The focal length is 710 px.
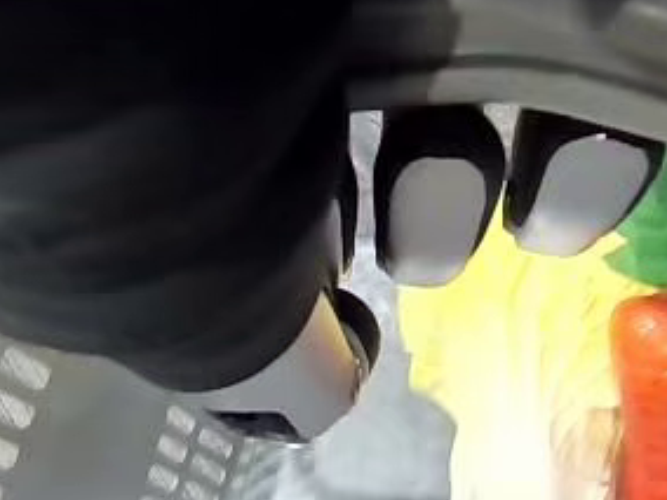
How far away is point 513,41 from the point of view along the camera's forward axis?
67 mm

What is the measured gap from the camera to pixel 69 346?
0.075 meters

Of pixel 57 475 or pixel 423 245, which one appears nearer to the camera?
pixel 423 245

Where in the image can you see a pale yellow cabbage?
[536, 468]

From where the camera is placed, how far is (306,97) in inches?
2.42

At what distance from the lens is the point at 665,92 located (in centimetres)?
6.9

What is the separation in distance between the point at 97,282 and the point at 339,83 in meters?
0.030

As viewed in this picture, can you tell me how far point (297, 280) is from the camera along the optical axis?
0.076 meters

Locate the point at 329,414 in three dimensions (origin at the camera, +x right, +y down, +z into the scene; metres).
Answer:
(-0.001, 0.024, 0.103)

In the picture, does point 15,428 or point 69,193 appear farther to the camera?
point 15,428

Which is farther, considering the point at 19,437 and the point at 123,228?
the point at 19,437

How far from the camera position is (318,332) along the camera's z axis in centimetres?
8.8

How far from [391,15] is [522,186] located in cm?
3.9

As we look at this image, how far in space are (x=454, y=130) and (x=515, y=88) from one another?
0.016m

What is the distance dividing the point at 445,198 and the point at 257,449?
0.274 metres

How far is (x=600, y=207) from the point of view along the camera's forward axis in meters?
0.096

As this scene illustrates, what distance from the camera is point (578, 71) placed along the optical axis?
68 mm

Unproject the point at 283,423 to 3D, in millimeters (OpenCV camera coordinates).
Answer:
(-7, 25, 101)
